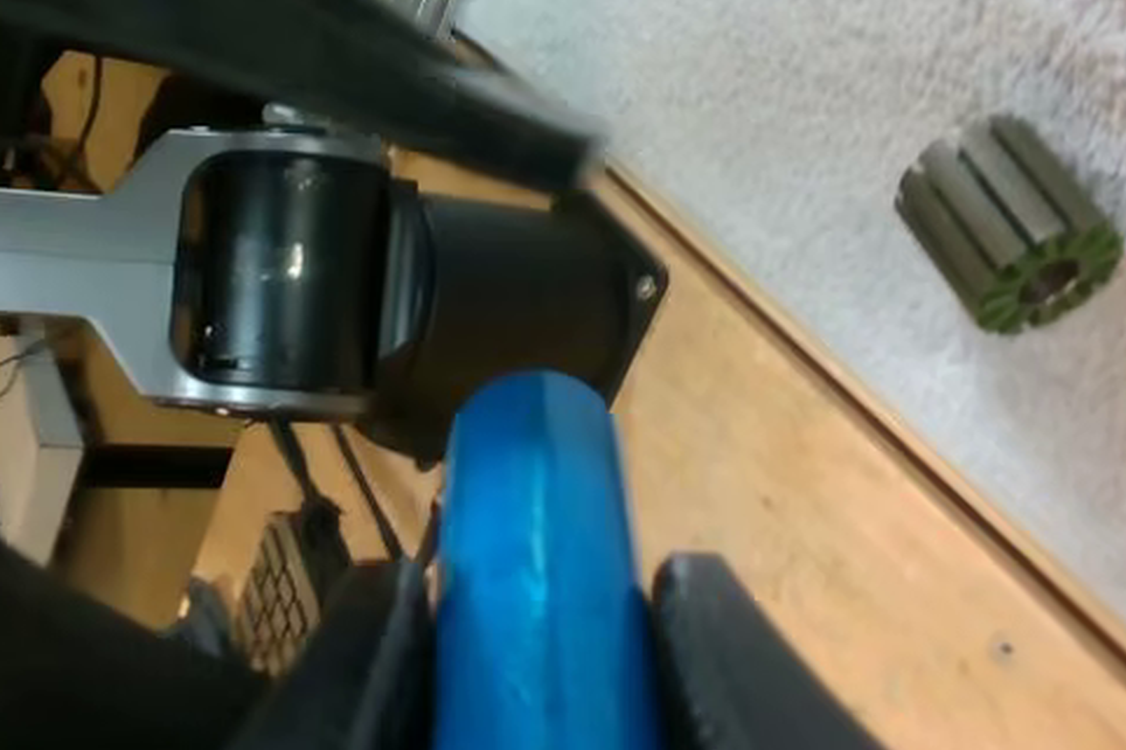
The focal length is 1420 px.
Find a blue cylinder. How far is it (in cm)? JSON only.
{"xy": [545, 699], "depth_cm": 9.1}
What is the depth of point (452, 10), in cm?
64.9
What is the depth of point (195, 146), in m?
0.480
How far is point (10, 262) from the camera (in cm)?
46.4
